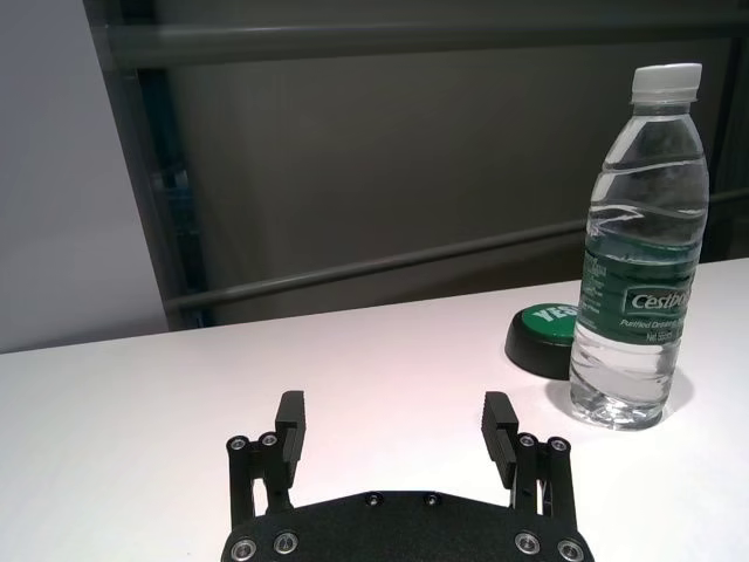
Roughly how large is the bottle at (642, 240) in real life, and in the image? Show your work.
Real size ≈ 22.5 cm
Edges: (609, 426), (675, 64)
Size in the image = √((675 - 609)² + (426 - 64)²) = 368 px
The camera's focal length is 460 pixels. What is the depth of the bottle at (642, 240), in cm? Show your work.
Depth = focal length × real size / size in the image = 460 × 22.5 / 368 = 28.1 cm
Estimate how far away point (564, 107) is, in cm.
100.4
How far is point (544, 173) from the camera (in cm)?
105.0
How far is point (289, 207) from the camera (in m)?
0.903
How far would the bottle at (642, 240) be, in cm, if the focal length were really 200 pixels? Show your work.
Depth = focal length × real size / size in the image = 200 × 22.5 / 368 = 12.2 cm
